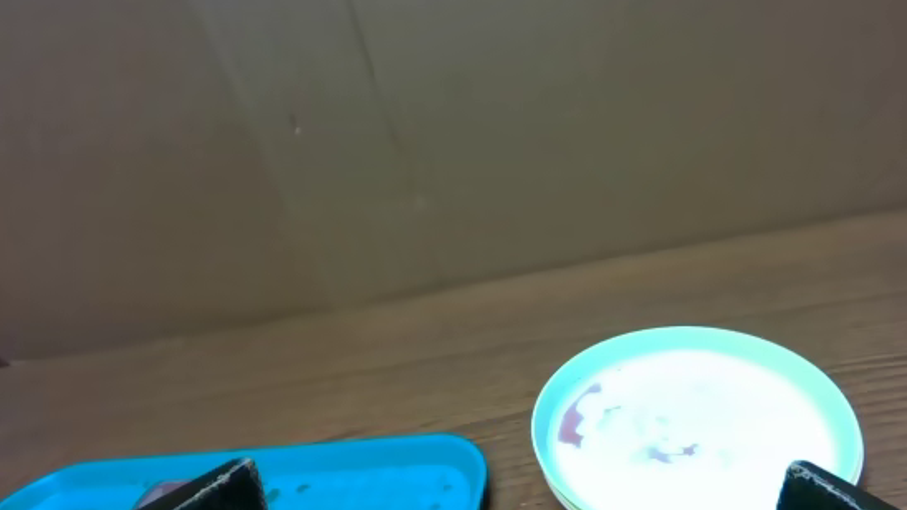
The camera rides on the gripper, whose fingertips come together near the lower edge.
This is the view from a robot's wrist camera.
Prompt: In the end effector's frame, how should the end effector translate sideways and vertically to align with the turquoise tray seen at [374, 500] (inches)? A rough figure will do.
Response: The gripper should go 4 inches left and 8 inches down.

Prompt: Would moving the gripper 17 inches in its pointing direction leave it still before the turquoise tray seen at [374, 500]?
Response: No.

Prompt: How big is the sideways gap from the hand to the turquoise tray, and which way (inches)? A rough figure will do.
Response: I'd say 4 inches left.

